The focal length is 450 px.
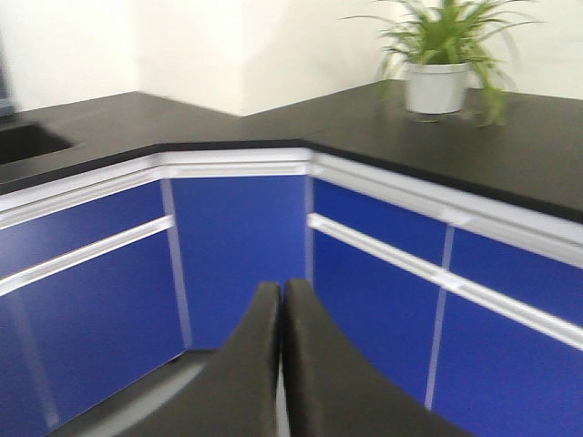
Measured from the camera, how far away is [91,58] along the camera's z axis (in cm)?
162.4

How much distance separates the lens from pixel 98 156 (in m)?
1.05

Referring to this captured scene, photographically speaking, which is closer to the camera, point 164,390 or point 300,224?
point 300,224

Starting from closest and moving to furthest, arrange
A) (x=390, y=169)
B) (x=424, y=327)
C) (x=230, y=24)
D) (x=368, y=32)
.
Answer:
(x=390, y=169) → (x=424, y=327) → (x=230, y=24) → (x=368, y=32)

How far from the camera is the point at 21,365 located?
1.06 m

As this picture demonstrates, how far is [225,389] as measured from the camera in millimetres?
71

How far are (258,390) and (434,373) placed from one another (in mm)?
1103

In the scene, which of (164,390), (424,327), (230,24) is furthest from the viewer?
(164,390)

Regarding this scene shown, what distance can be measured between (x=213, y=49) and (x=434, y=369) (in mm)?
1059

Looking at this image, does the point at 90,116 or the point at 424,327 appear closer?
the point at 424,327

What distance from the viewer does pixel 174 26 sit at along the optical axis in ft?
4.90

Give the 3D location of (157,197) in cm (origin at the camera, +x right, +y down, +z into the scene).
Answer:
(-32.0, 0.0, 116.2)

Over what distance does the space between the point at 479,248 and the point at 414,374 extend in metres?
0.42

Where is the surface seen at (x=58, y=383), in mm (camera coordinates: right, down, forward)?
(-556, 467, 1134)

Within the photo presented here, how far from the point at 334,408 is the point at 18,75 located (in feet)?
5.63

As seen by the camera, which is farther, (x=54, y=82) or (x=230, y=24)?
(x=54, y=82)

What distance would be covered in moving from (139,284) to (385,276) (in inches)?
25.19

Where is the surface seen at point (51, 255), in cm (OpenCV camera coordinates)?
(-52.2, 13.3, 103.2)

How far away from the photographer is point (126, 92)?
175.1cm

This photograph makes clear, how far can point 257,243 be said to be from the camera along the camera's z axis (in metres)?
1.24

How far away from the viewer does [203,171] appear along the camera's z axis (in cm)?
116.8

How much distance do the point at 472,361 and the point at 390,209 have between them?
359mm

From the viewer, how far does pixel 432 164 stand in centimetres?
86.7
